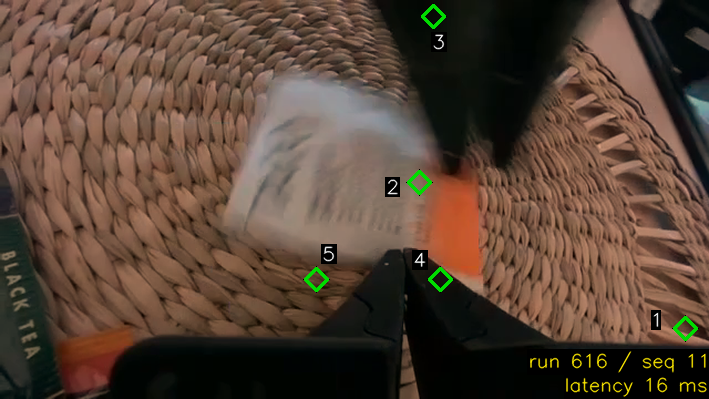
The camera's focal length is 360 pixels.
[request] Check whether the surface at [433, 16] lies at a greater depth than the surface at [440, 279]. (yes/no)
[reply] yes
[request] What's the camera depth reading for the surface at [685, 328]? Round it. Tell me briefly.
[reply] Maybe 14 centimeters.
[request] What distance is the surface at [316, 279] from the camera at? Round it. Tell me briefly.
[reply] 10 centimeters from the camera.
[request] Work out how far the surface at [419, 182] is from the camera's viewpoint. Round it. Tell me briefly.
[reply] The surface at [419, 182] sits about 12 centimeters away.
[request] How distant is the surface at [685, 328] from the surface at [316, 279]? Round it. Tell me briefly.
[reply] Just about 15 centimeters.
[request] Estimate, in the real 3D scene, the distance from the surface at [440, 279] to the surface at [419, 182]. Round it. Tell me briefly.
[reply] Estimated: 5 centimeters.
